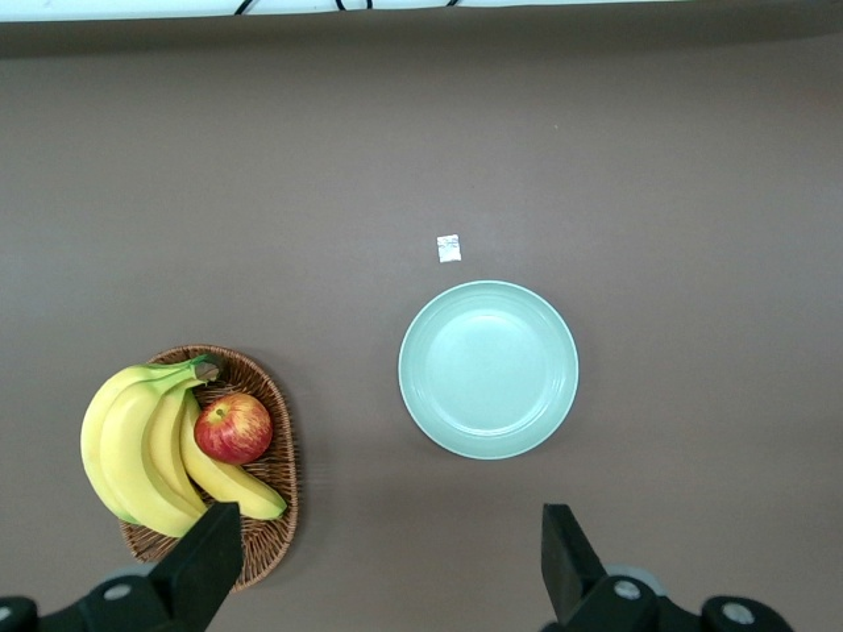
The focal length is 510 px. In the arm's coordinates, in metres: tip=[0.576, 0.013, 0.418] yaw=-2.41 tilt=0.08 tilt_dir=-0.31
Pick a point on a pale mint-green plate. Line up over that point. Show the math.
Pale mint-green plate: at (488, 358)
Spot straight below the gripper: (432, 369)
Gap right in the image ≈ 0.063 m
Gap up in the image ≈ 0.010 m
Image right, in the arm's axes = (cos(yaw), sin(yaw)) = (cos(-2.41), sin(-2.41)) = (-0.744, -0.668)
Image up, in the arm's axes = (-sin(yaw), cos(yaw)) = (0.668, -0.744)
Move = gap right × image right + gap up × image up = 0.063 × (-0.744, -0.668) + 0.010 × (0.668, -0.744) = (-0.040, -0.050) m
Goal = tip + move = (0.576, 0.013) + (-0.040, -0.050) = (0.536, -0.037) m
Distance to move = √((-0.040)² + (-0.050)²) = 0.064 m
Lined up to begin with (within 0.02 m)? 0.064 ≥ 0.02, so no
